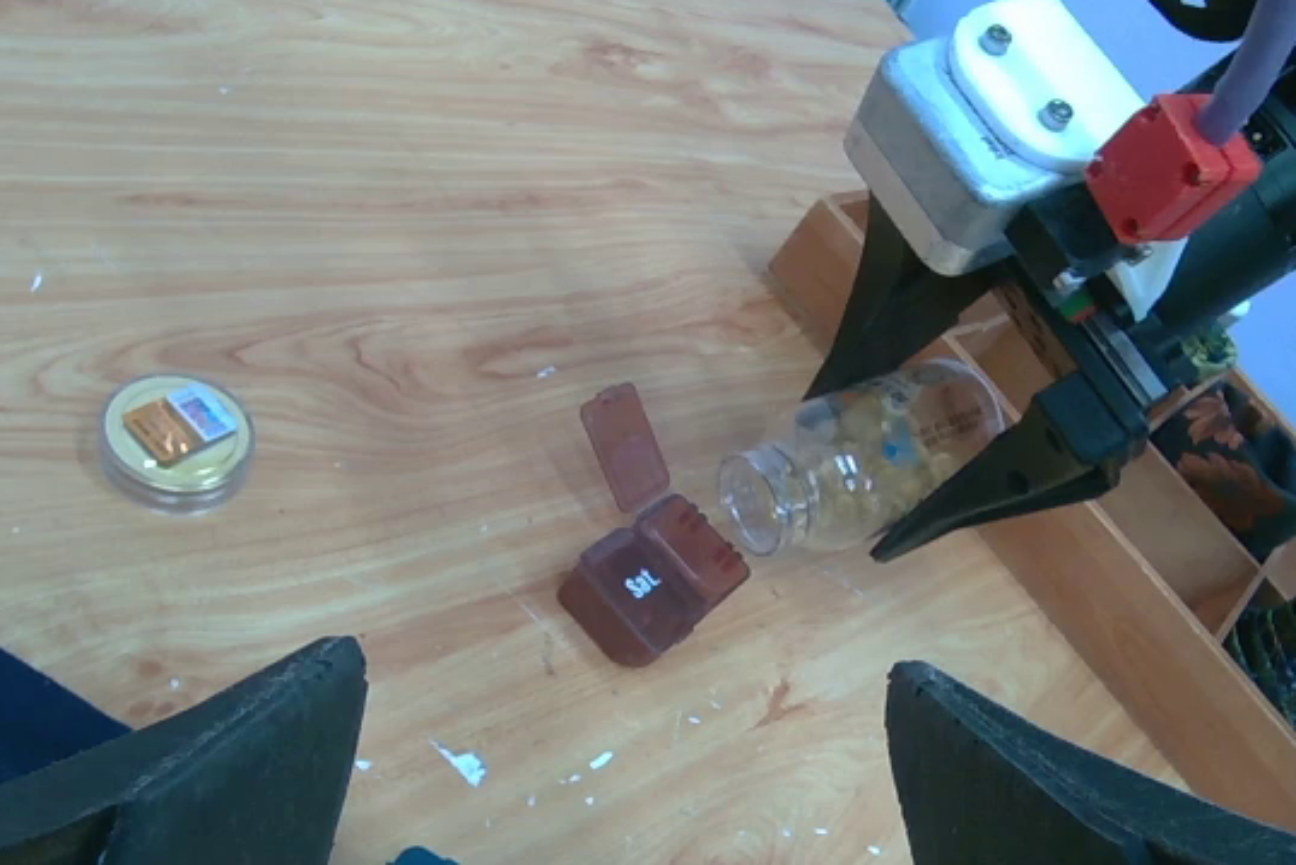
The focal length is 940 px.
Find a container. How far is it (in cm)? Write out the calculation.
Location: (861, 451)
Edges: (740, 540), (976, 373)
Apparent size = √((976 - 740)² + (540 - 373)²) = 289 px
Real size ≈ 9.8 cm
Depth = focal length · real size / apparent size = 940 · 9.8 / 289 = 31.9 cm
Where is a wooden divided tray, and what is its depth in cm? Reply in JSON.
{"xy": [1138, 572], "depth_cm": 38.7}
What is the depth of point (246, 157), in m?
0.342
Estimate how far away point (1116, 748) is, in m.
0.395
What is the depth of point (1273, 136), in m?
0.219
